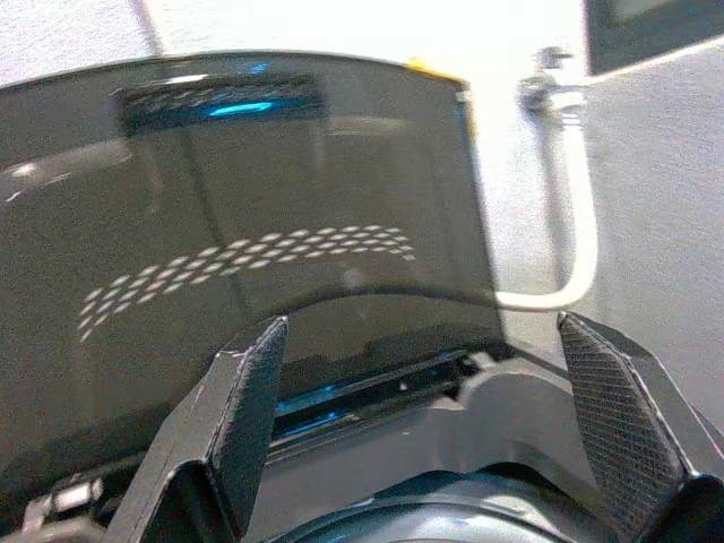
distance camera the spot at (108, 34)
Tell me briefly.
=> 45.9 cm, roughly.
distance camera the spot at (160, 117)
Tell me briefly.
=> 31.7 cm, roughly.
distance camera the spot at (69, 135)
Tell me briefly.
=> 30.3 cm, roughly.
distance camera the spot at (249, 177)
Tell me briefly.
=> 34.6 cm, roughly.
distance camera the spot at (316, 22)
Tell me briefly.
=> 53.3 cm, roughly.
